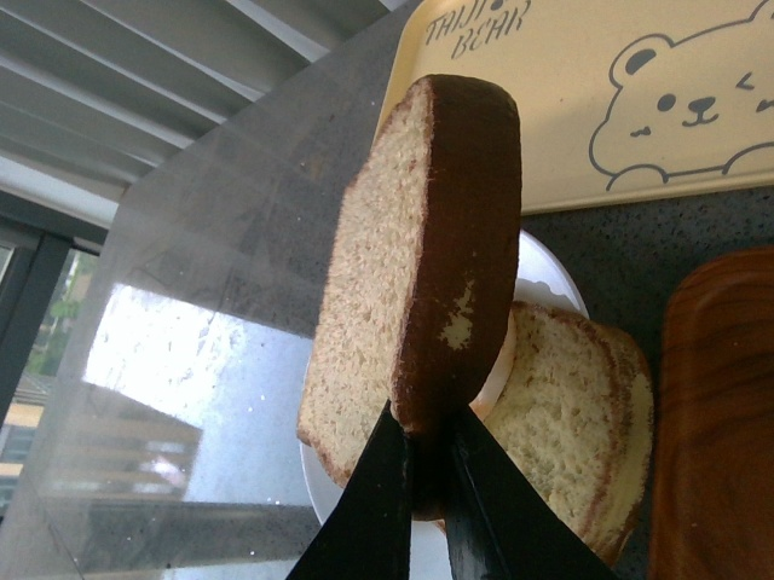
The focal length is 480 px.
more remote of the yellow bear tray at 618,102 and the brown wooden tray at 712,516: the yellow bear tray
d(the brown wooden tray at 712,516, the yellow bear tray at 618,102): 20.3 centimetres
